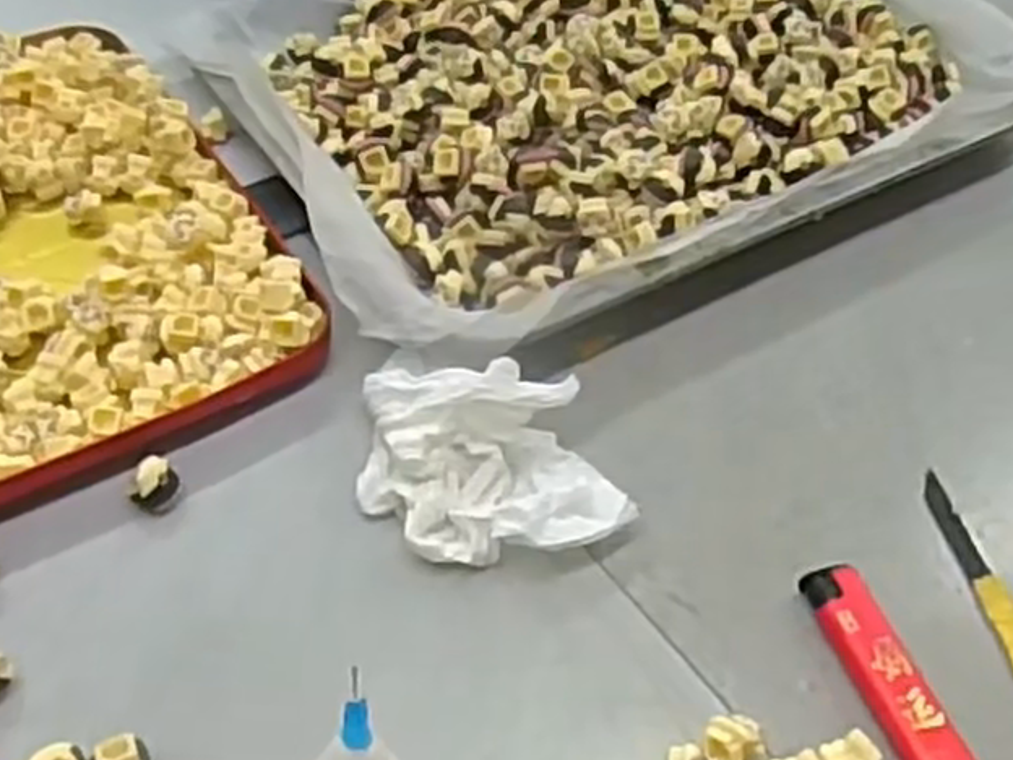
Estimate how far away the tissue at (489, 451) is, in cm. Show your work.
Edge pixels: (358, 504), (635, 504)
True size ~ 9.3 cm
Apparent size = 635 - 358 = 277 px
Focal length ~ 1190 px
Distance = focal length * true size / apparent size = 1190 * 9.3 / 277 = 40.0 cm
